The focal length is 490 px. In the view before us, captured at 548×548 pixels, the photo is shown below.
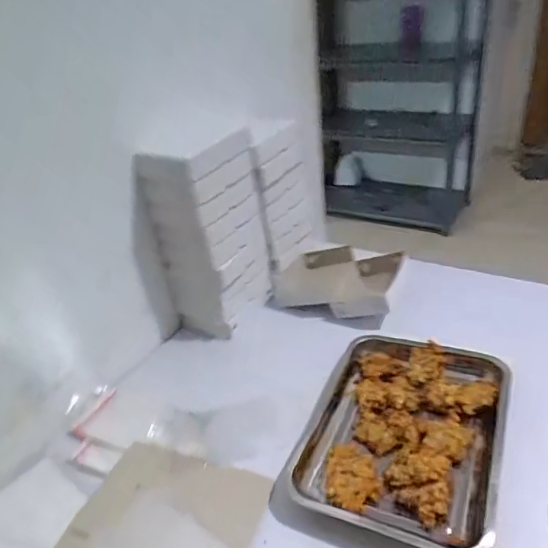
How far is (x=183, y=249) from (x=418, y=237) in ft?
6.46

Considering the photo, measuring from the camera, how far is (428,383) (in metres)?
0.79

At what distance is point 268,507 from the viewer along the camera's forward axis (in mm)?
655

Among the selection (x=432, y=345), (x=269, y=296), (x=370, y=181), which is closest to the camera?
(x=432, y=345)

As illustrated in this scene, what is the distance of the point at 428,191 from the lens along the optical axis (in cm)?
265.9

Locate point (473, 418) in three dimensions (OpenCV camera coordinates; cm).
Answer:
(29.0, 21.0, 71.3)

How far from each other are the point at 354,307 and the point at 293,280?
0.16 meters

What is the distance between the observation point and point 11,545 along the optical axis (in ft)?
2.04

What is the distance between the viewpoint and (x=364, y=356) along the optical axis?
0.84 meters

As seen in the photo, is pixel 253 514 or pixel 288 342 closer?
pixel 253 514

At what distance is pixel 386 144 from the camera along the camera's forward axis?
2301 mm

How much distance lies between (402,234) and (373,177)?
13.29 inches

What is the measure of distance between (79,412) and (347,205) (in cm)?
196.4

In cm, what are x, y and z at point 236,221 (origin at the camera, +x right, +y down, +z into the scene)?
(-6.6, -9.1, 86.2)

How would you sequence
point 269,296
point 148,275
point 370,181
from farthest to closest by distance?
point 370,181 > point 269,296 > point 148,275

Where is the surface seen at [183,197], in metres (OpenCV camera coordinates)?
(-0.147, -0.124, 0.793)

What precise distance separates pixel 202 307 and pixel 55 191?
0.33 m

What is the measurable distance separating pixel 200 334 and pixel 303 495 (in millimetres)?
406

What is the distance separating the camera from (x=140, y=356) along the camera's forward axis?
0.96 m

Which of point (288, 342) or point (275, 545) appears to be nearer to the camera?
point (275, 545)

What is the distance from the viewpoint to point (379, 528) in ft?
1.90

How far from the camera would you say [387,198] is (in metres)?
2.66

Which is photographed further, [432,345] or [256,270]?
[256,270]
